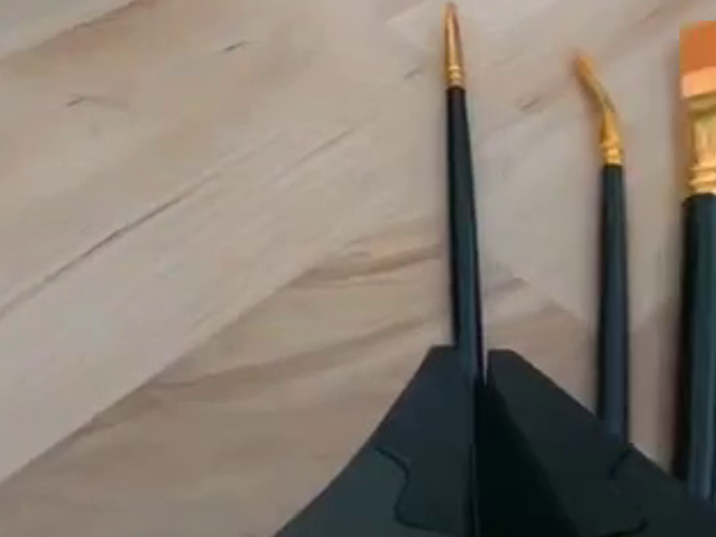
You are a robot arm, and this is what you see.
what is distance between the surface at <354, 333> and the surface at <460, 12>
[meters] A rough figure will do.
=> roughly 0.09 meters
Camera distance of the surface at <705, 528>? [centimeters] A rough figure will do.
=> Roughly 6 centimeters from the viewpoint.
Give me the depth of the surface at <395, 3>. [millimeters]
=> Looks like 170 millimeters.
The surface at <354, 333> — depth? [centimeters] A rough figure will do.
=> Approximately 12 centimeters.
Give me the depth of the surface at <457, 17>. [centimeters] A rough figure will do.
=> Somewhere near 17 centimeters.
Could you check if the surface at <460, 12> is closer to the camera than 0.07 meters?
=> no
